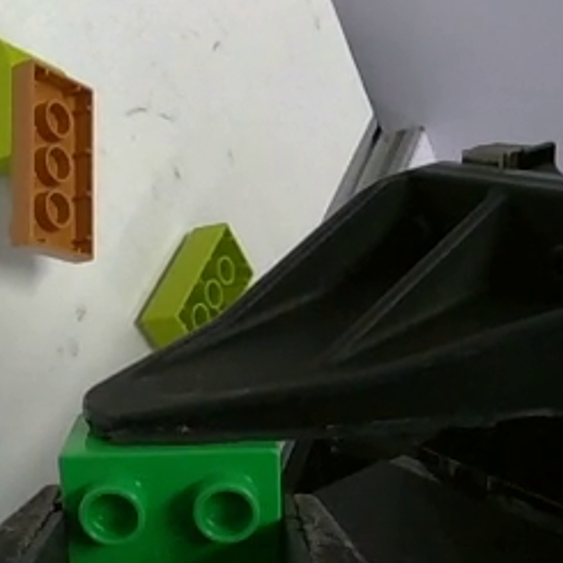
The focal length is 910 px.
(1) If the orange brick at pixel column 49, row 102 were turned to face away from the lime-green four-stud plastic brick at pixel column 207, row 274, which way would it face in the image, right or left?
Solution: Left
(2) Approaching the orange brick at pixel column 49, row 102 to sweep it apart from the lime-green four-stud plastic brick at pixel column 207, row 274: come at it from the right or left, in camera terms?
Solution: Right
